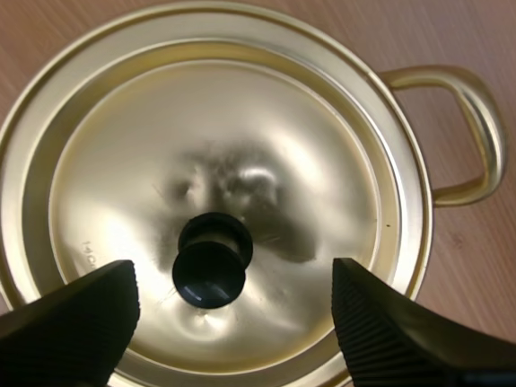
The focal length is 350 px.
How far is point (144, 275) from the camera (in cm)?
14.5
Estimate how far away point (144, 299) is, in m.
0.146
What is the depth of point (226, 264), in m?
0.113
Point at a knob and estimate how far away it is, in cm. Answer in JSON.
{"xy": [211, 271], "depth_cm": 11.2}
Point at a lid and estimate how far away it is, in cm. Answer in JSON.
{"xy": [247, 129], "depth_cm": 13.5}
